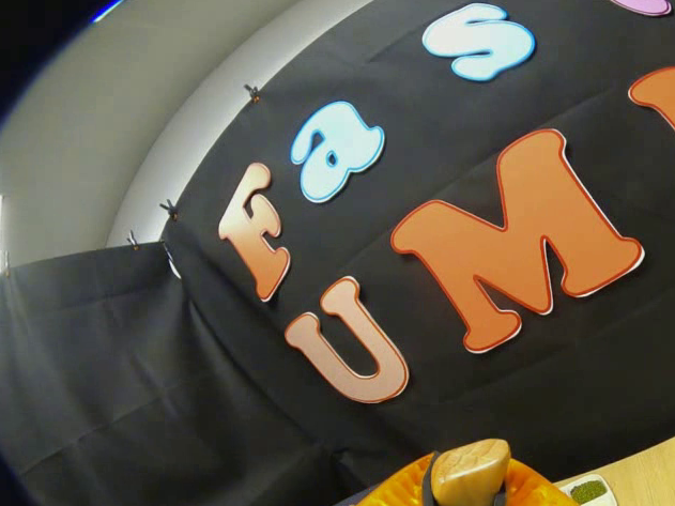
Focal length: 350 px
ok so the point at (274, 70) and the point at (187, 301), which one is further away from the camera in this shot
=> The point at (187, 301)
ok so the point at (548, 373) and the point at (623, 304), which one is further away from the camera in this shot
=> The point at (548, 373)
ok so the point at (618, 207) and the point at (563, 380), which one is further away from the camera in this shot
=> The point at (563, 380)
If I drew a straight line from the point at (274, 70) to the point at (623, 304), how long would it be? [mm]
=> About 1097 mm
